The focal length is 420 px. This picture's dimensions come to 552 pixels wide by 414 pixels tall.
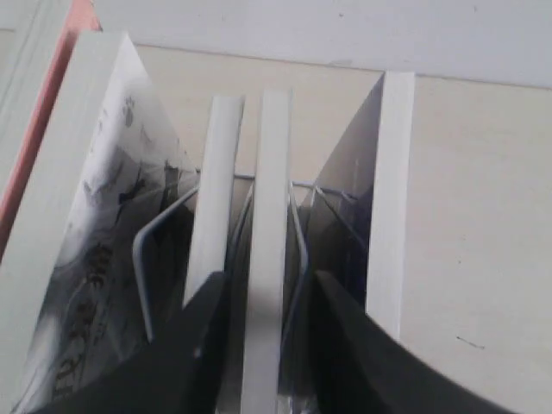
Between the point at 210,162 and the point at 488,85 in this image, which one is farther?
the point at 488,85

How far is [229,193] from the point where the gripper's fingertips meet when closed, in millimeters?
43

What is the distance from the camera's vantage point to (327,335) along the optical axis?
0.097m

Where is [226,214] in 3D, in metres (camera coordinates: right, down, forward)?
(-0.016, 0.009, 0.145)

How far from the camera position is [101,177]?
16.2 cm

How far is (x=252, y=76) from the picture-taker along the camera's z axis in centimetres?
39.5

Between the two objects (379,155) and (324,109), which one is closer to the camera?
(379,155)

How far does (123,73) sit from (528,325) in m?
0.344

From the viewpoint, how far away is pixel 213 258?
0.458 ft

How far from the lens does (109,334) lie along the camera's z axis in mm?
190

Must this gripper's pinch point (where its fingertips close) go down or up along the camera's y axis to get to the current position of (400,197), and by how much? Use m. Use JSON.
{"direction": "up", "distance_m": 0.029}

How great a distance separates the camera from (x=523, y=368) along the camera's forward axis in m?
0.327

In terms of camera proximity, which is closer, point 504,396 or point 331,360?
point 331,360

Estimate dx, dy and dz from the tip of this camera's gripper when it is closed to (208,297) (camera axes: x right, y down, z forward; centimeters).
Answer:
(-1.5, -0.7, -2.3)

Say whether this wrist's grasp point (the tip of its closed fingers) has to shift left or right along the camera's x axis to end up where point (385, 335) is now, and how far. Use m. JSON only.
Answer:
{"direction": "right", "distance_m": 0.023}

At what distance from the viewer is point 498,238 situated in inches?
14.04

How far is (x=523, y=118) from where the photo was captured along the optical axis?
391 millimetres

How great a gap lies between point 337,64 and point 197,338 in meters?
0.357

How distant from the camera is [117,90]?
16.6 centimetres

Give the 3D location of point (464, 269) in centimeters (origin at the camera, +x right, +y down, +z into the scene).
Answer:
(15.4, 6.6, 34.7)

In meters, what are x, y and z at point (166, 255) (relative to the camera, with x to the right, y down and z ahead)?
(-0.054, 0.033, 0.211)

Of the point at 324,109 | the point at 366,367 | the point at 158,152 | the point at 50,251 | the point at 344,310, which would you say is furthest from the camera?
the point at 324,109

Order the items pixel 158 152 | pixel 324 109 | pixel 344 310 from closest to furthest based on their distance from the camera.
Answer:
1. pixel 344 310
2. pixel 158 152
3. pixel 324 109

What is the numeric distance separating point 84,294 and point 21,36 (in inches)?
4.02

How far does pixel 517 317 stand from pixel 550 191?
0.114 meters

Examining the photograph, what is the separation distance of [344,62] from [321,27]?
0.172ft

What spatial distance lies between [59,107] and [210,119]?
0.055 m
